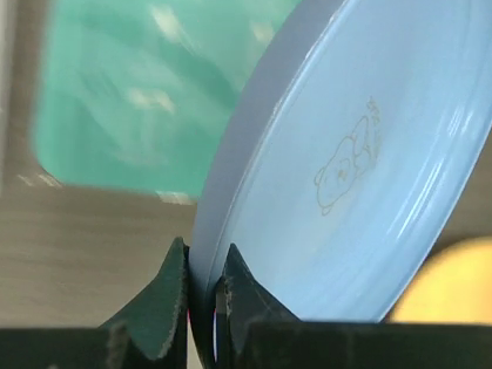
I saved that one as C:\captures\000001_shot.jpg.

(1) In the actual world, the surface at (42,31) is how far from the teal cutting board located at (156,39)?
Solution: 8.3 centimetres
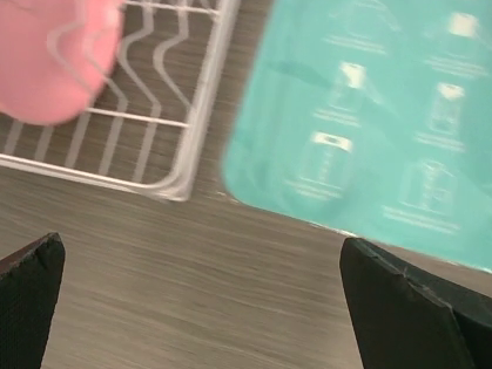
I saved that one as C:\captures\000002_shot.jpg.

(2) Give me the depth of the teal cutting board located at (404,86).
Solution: 39.8 centimetres
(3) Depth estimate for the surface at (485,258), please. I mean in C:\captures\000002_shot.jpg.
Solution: 35.5 centimetres
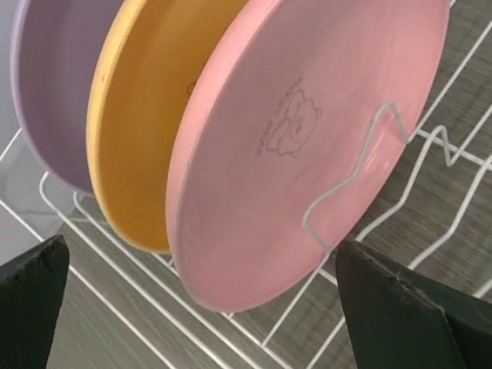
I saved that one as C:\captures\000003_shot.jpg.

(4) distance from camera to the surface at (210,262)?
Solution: 21.4 centimetres
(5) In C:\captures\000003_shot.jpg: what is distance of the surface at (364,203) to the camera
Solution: 30.2 centimetres
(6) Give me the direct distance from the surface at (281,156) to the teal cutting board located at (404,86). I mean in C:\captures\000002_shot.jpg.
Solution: 12.1 centimetres
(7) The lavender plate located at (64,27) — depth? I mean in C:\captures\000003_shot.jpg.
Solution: 21.0 centimetres
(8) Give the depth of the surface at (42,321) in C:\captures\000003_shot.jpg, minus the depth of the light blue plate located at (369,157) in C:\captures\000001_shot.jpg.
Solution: -8.3 centimetres
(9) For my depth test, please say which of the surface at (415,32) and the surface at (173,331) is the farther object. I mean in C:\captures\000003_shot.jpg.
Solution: the surface at (173,331)
